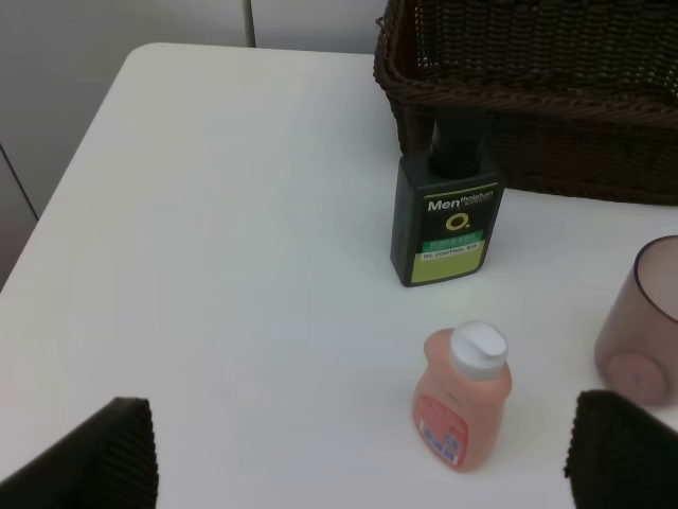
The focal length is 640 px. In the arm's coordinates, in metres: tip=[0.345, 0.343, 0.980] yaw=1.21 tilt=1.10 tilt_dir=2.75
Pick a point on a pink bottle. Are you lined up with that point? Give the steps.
Pink bottle: pixel (463, 408)
Going straight down, the gripper lands: below the image
Gap right in the image ≈ 0.082 m
Gap up in the image ≈ 0.122 m
Image right, in the arm's axes = (cos(yaw), sin(yaw)) = (cos(1.21), sin(1.21)) = (0.353, 0.936)
Image up, in the arm's axes = (-sin(yaw), cos(yaw)) = (-0.936, 0.353)
Move = gap right · image right + gap up · image up = 0.082 · (0.353, 0.936) + 0.122 · (-0.936, 0.353) = (-0.085, 0.120) m
New position = tip + move = (0.345, 0.343) + (-0.085, 0.120) = (0.260, 0.463) m
Distance to move = √((-0.085)² + 0.120²) = 0.147 m
Lined up (within 0.02 m)? 0.147 ≥ 0.02, so no
